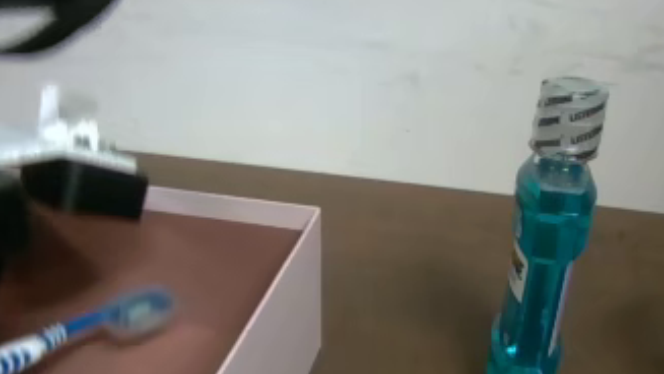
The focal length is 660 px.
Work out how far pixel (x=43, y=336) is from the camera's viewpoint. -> Approximately 33.9 cm
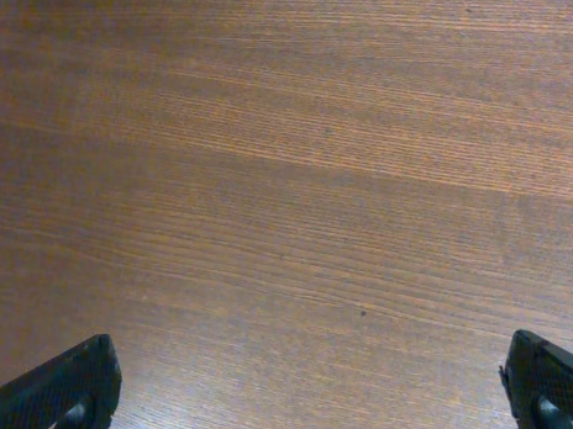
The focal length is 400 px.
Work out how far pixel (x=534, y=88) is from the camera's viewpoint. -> Approximately 28.2 cm
